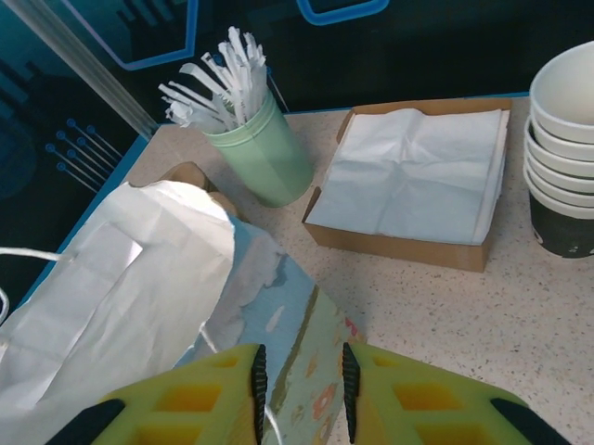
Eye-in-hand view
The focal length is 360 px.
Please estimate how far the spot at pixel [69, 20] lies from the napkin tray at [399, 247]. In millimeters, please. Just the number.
784

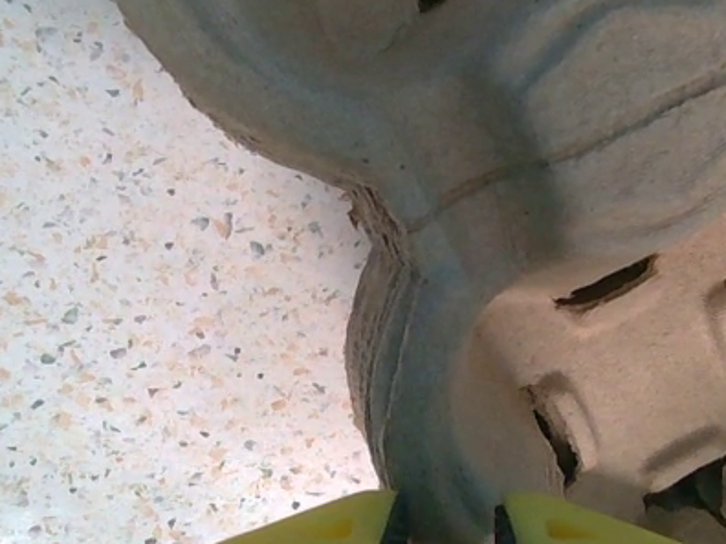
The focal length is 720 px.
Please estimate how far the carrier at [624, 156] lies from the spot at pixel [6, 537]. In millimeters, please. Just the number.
172

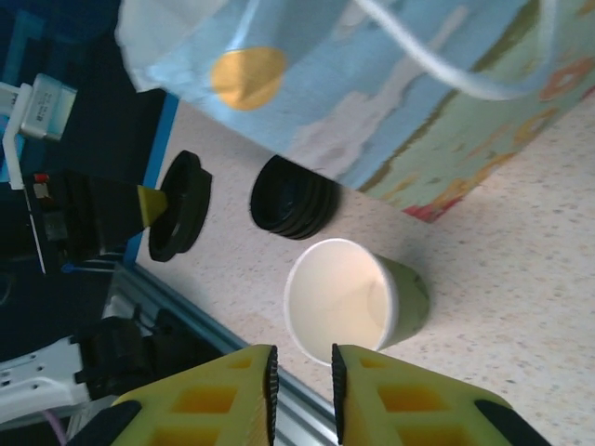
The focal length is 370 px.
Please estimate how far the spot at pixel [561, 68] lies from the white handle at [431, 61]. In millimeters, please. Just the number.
186

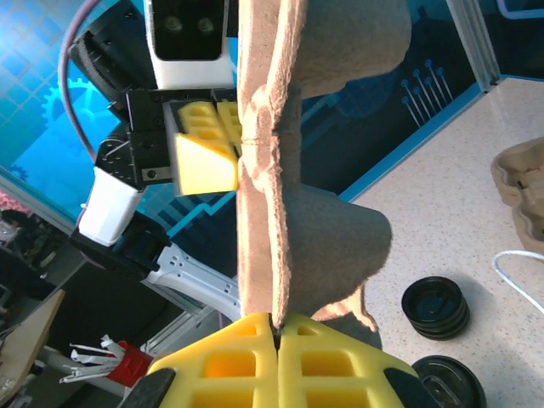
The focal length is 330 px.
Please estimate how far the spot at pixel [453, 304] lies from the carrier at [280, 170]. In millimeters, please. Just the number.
503

